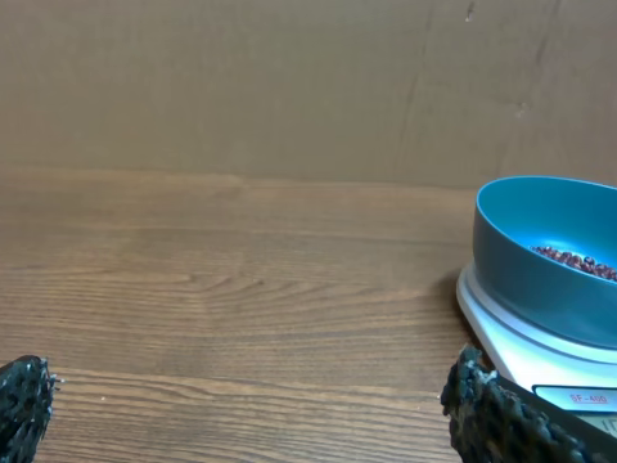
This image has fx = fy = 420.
Question: From fingertips to the blue bowl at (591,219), what's the distance? Answer in a sentence.
Answer: The blue bowl sits 408 mm from the gripper's fingertips.

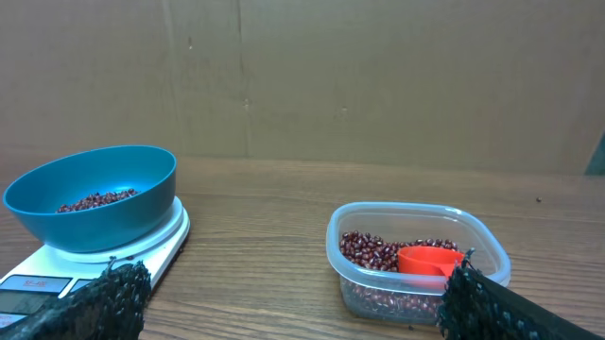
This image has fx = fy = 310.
Question: From fingertips to the orange-red plastic scoop, what's the distance? Answer in a sentence.
Answer: The orange-red plastic scoop sits 212 mm from the gripper's fingertips.

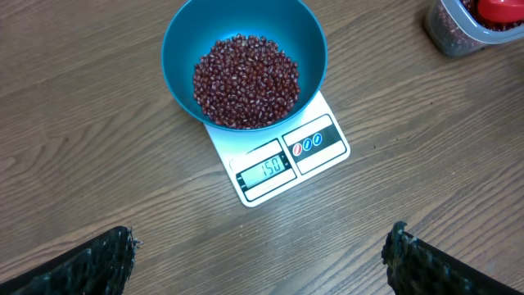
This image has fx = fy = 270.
Question: From fingertips to the blue bowl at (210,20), what's the distance? Answer in a sentence.
Answer: The blue bowl sits 291 mm from the gripper's fingertips.

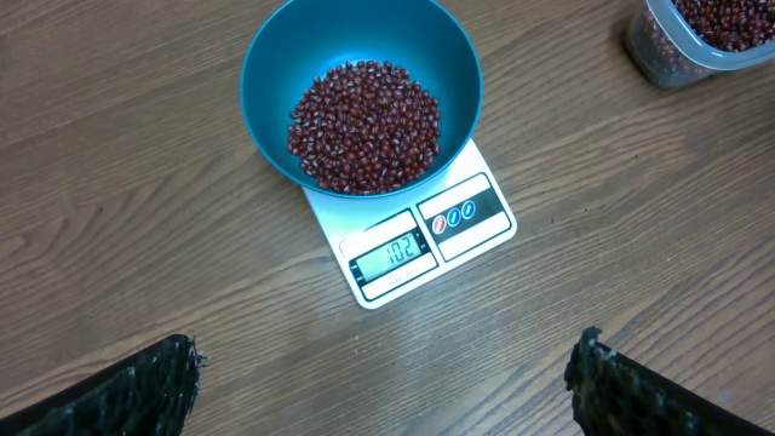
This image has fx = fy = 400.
Question: From fingertips to the blue bowl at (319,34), what's the distance? Answer in a sentence.
Answer: The blue bowl sits 295 mm from the gripper's fingertips.

